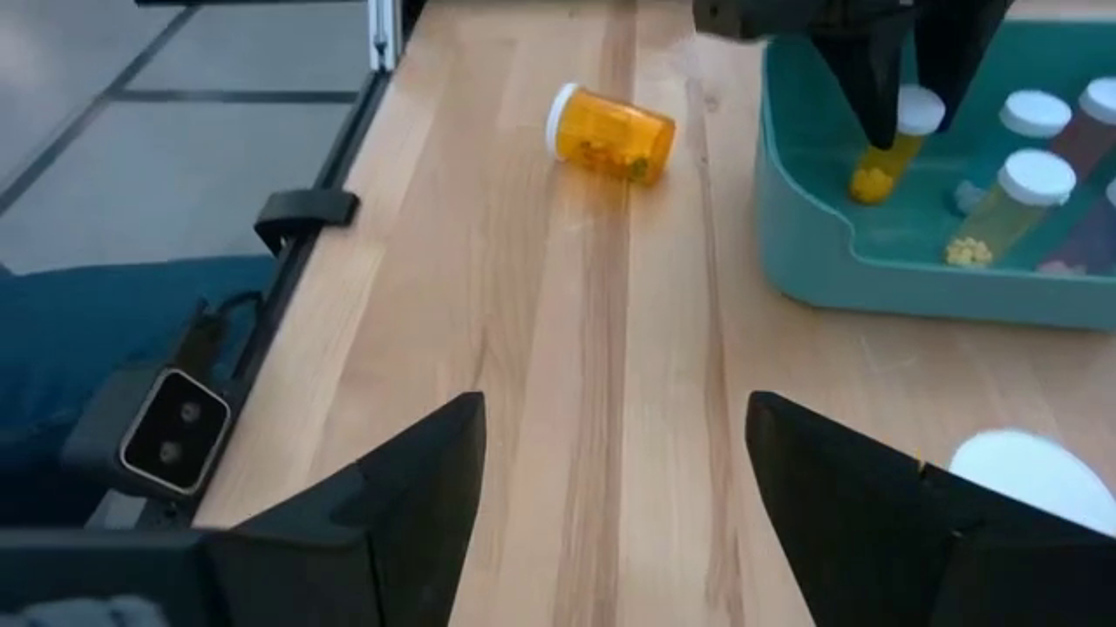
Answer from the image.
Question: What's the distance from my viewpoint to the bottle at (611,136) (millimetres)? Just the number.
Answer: 327

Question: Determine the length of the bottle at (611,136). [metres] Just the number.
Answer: 0.074

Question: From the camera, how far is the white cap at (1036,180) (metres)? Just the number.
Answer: 0.235

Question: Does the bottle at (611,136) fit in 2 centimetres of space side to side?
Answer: No

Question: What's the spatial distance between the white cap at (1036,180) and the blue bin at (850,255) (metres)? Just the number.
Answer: 0.088

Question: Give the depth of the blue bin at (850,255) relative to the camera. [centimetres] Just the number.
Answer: 23.1

